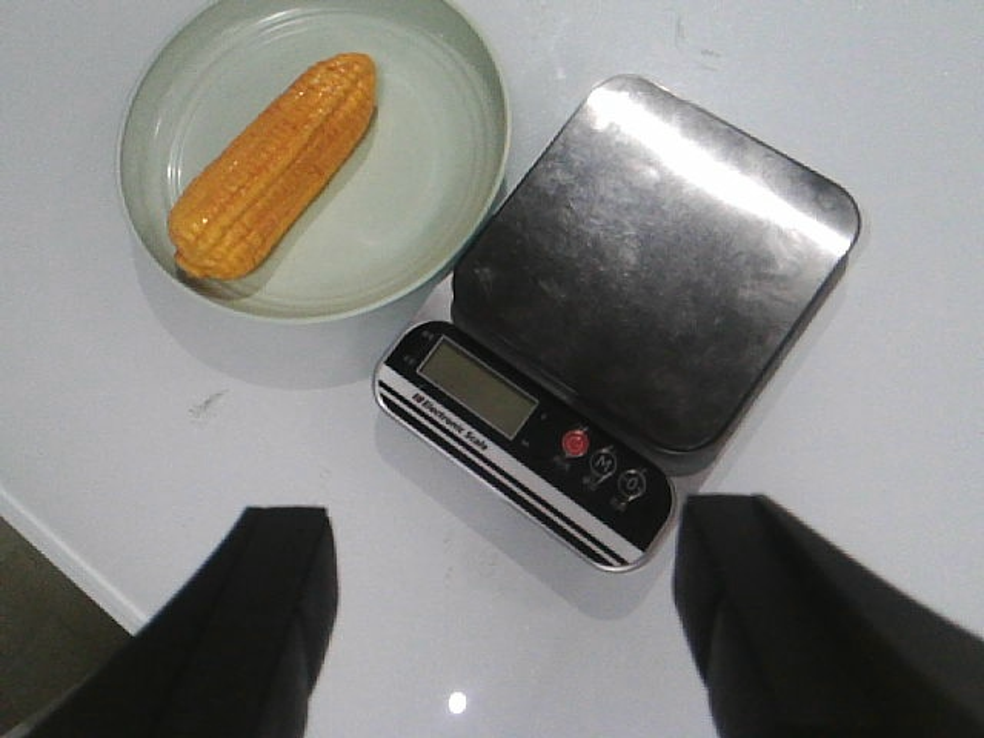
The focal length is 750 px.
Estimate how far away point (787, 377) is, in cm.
34.8
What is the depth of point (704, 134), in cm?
34.2
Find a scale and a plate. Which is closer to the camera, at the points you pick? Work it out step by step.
Scale: at (603, 334), depth ≈ 32.3 cm
Plate: at (418, 185), depth ≈ 38.4 cm
Depths: 32.3 < 38.4
Answer: scale
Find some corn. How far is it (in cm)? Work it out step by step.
Pixel: (237, 208)
Edges: (180, 267), (374, 73)
Size in pixels = √((374 - 180)² + (267 - 73)²) = 274 px
Real size ≈ 13.1 cm
Distance = focal length × real size / size in pixels = 750 × 13.1 / 274 = 35.9 cm
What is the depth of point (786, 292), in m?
0.32
